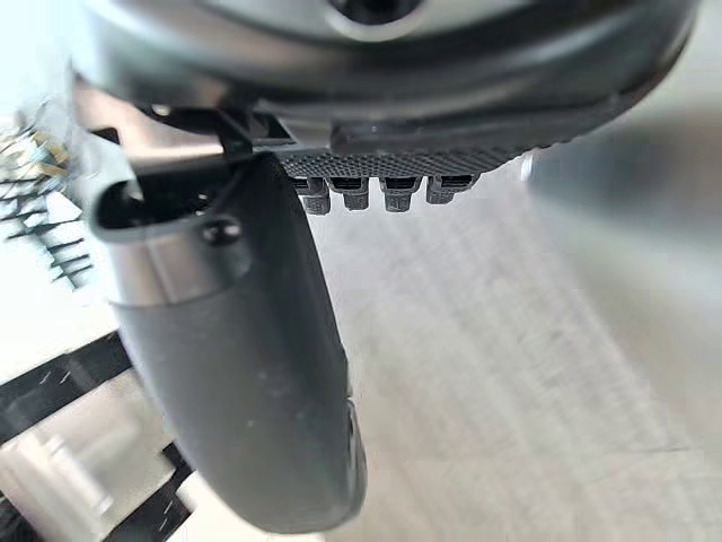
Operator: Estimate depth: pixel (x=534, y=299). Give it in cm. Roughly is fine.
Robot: ~70 cm
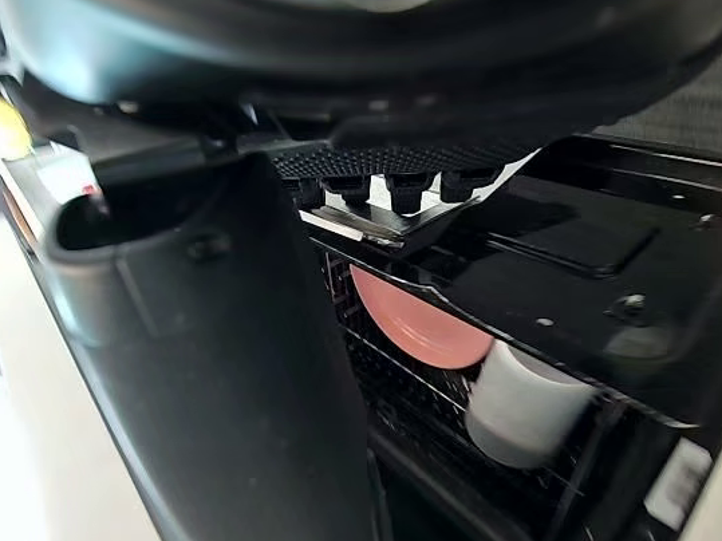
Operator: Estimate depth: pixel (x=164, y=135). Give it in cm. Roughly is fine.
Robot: ~5 cm
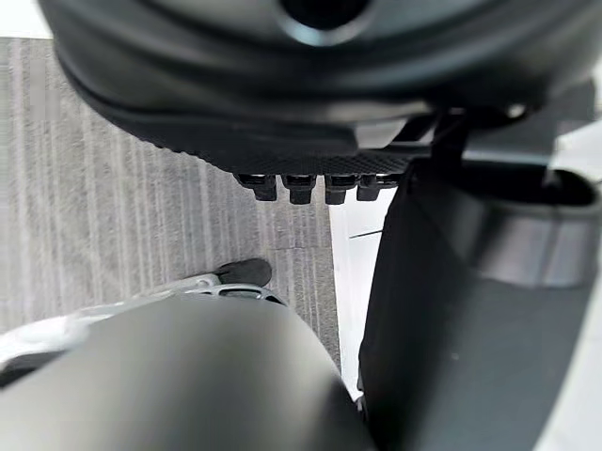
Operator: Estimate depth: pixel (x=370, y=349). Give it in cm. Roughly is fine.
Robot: ~7 cm
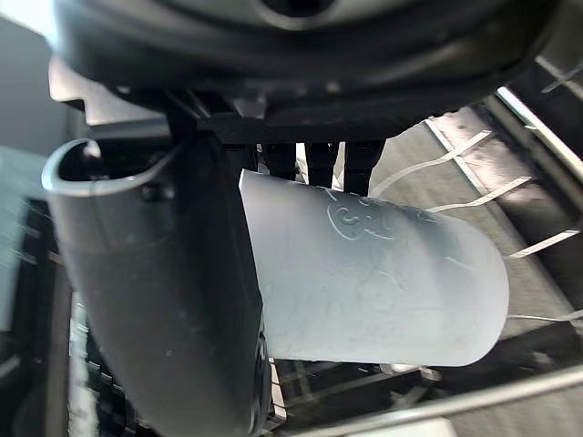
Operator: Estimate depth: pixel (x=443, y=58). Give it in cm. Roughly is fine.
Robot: ~4 cm
